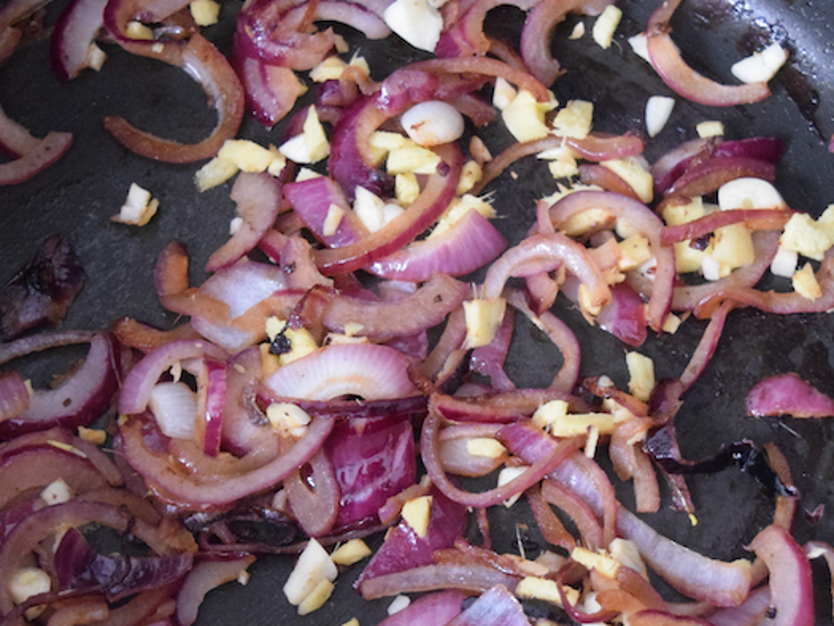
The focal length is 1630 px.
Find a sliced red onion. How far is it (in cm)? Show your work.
Location: (216, 483)
Endpoints: (118, 456), (313, 458)
Apparent size = √((313 − 118)² + (458 − 456)²) = 195 px
True size ≈ 3.6 cm
Distance from the camera = focal length × true size ÷ apparent size = 1630 × 3.6 ÷ 195 = 30.1 cm
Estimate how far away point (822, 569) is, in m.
0.31
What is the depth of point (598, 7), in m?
0.34
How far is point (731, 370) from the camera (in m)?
0.32
